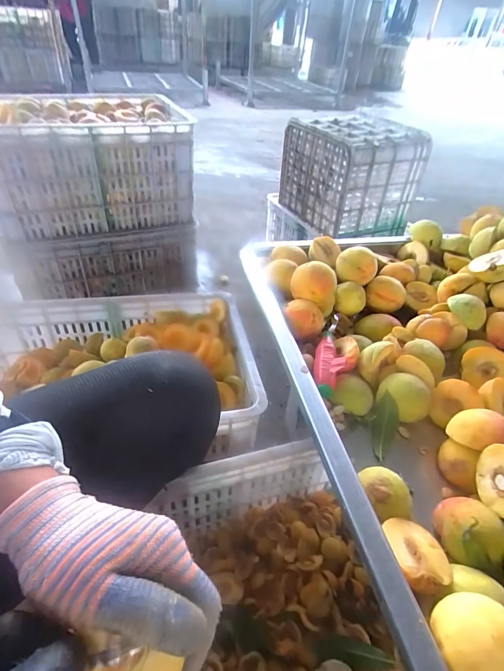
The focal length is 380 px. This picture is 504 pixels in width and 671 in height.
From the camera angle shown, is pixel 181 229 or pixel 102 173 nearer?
pixel 102 173

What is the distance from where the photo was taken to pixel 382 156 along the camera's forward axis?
1.091m

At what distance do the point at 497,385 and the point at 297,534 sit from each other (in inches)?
14.60

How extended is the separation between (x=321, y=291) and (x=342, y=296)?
0.258 feet

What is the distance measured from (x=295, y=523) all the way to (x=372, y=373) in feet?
0.999

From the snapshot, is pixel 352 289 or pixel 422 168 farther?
pixel 422 168

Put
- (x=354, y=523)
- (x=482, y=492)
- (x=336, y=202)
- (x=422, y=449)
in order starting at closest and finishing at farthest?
(x=354, y=523)
(x=482, y=492)
(x=422, y=449)
(x=336, y=202)

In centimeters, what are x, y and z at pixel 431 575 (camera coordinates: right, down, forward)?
(13.9, 18.7, 28.7)

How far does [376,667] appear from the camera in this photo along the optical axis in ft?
1.483

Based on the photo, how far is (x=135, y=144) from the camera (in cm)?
94.9

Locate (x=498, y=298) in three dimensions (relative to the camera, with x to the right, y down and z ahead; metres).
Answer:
(0.365, -0.054, 0.561)

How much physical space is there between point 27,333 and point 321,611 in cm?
78.6

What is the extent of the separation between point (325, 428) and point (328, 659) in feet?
1.064

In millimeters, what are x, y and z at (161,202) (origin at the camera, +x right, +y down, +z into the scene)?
(-253, -371, 1065)

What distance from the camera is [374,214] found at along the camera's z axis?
118.5 cm

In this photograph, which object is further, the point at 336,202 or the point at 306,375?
the point at 336,202

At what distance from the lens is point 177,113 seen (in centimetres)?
110.8

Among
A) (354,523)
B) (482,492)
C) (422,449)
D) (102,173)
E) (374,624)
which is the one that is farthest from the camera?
(102,173)

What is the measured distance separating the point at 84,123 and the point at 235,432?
79.6cm

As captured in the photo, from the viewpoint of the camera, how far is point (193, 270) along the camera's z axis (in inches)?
47.68

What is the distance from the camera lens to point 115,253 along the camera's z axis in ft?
3.555

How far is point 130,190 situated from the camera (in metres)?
1.029

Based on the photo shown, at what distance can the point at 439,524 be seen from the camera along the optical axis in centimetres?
34.4
